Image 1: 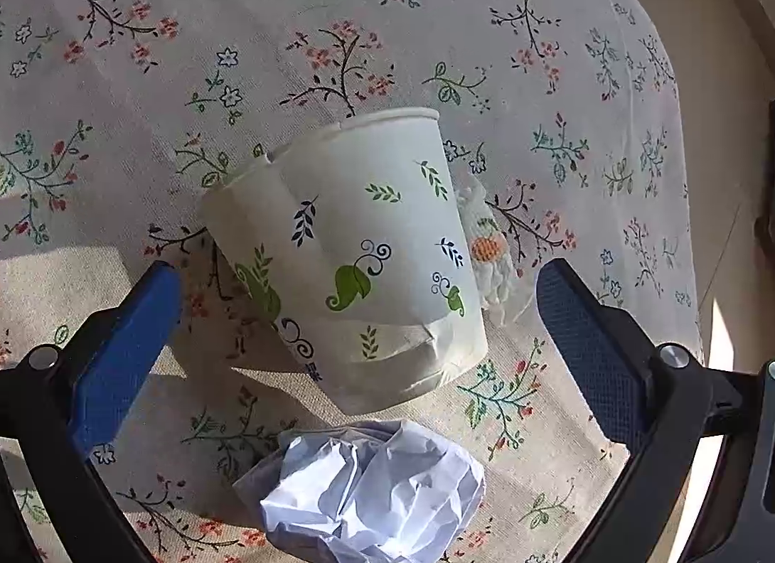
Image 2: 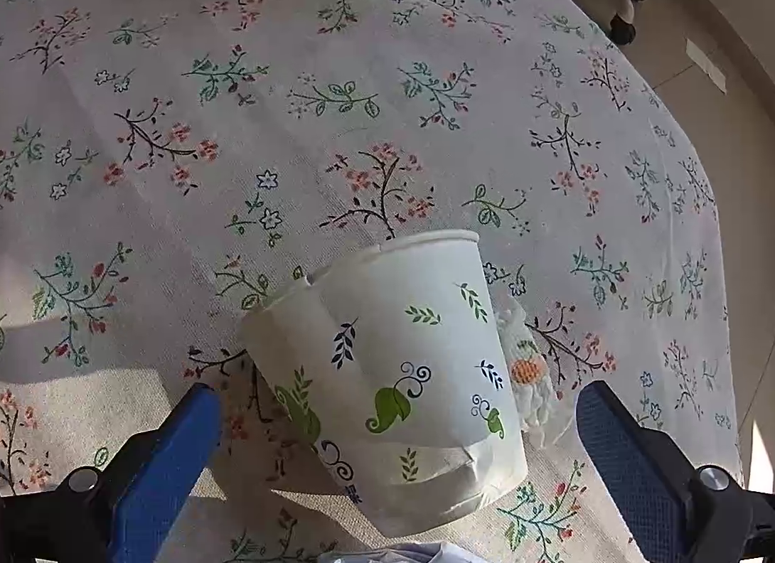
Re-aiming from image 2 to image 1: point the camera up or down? Down.
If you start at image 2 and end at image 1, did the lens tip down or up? Down.
